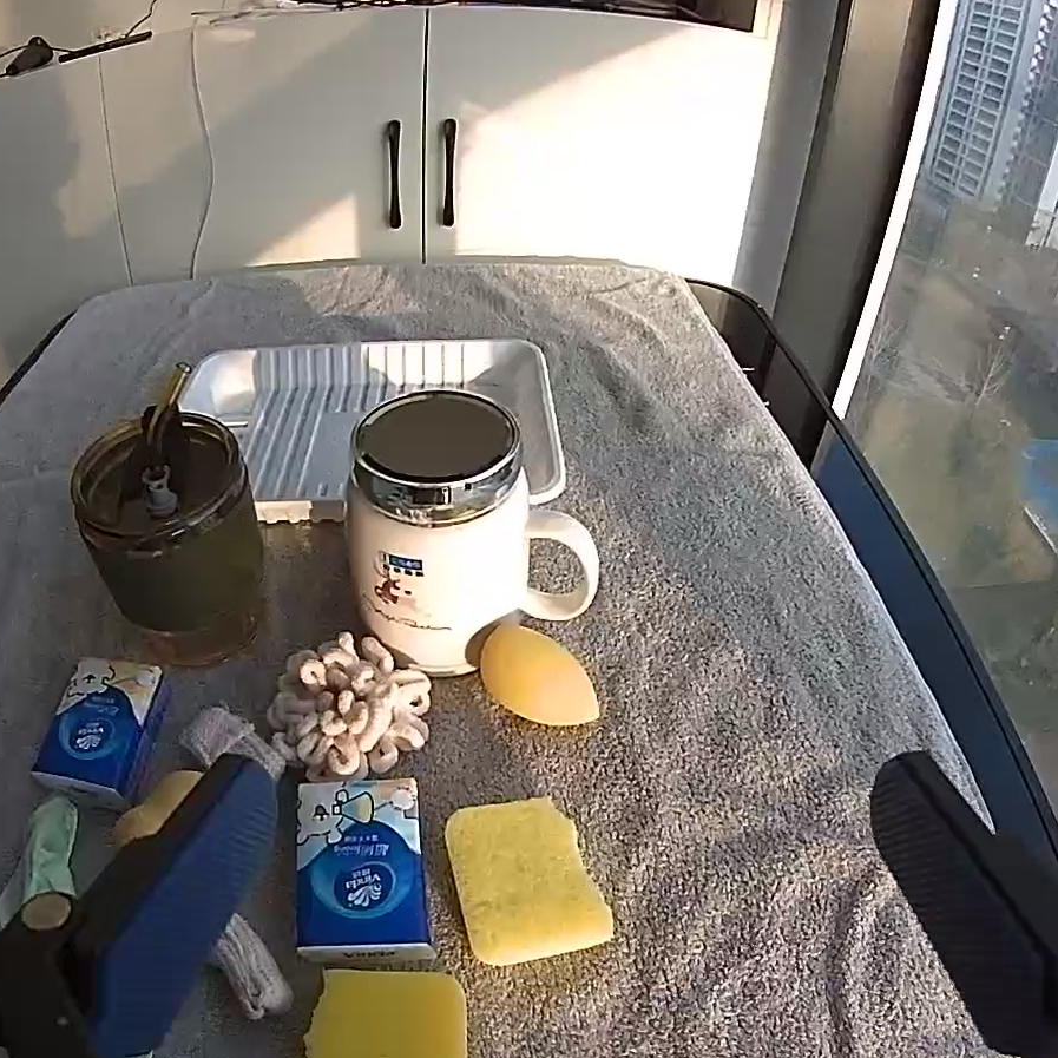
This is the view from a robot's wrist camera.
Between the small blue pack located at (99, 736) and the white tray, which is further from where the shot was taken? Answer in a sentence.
The white tray is the more distant one.
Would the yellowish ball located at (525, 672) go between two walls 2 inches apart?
yes
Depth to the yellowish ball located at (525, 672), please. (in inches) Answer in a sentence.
Its depth is about 13 inches.
